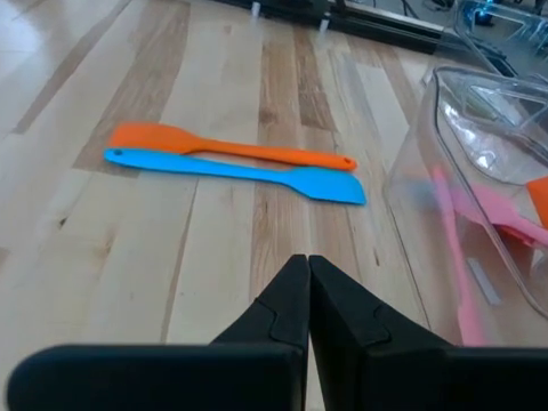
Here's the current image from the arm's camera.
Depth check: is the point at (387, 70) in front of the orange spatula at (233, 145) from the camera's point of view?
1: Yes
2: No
2: No

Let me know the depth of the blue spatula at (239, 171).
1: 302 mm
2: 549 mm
1: 302 mm

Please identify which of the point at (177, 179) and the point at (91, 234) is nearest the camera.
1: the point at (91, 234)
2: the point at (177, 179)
1: the point at (91, 234)

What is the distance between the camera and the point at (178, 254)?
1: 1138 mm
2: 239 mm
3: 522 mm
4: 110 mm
2: 239 mm

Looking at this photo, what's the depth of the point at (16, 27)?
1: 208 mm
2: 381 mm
2: 381 mm

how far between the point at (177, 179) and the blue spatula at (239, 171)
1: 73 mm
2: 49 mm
2: 49 mm

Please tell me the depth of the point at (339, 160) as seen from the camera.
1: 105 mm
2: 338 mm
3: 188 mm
2: 338 mm

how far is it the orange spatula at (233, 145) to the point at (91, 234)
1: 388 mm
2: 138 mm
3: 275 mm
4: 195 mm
2: 138 mm

